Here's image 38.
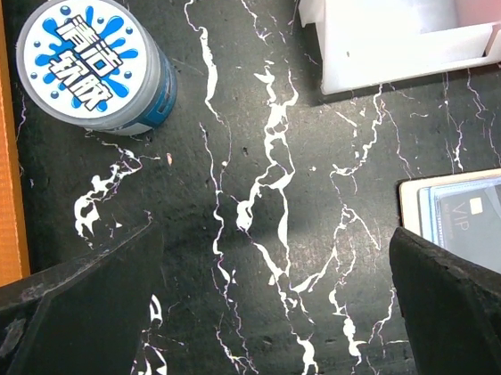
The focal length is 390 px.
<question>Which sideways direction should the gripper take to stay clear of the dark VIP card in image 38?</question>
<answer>left</answer>
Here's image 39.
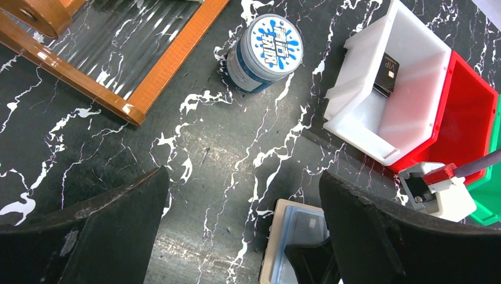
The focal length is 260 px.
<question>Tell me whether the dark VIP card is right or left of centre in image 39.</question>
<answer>right</answer>
